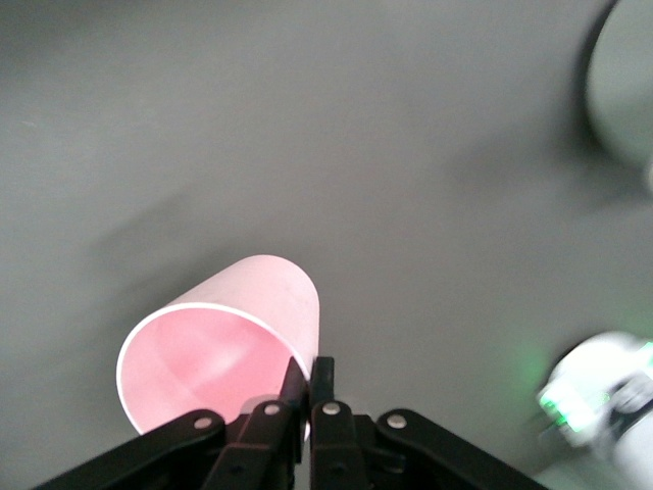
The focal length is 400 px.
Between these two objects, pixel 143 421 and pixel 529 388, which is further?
pixel 529 388

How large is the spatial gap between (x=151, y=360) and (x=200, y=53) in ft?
1.327

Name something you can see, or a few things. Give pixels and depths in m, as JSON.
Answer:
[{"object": "cup", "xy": [230, 342], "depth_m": 0.227}]

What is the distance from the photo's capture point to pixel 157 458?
3.85 inches

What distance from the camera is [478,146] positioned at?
52.5cm

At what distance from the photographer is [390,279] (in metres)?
0.590

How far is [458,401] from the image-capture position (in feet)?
2.259

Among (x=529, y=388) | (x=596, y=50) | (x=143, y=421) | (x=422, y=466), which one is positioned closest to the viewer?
(x=422, y=466)

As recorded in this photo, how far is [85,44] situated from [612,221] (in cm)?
73.9

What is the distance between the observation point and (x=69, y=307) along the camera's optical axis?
575 millimetres

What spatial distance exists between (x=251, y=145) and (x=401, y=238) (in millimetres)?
243

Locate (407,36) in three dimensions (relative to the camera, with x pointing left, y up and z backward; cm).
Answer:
(-9.4, 25.2, -47.0)

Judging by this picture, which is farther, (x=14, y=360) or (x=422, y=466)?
(x=14, y=360)

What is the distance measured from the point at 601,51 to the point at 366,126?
285mm

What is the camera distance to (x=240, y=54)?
18.39 inches

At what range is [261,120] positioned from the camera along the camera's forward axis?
0.496 meters

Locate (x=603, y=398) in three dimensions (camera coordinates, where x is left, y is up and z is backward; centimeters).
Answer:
(-40.7, -22.6, -58.0)

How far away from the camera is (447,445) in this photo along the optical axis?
0.331 feet
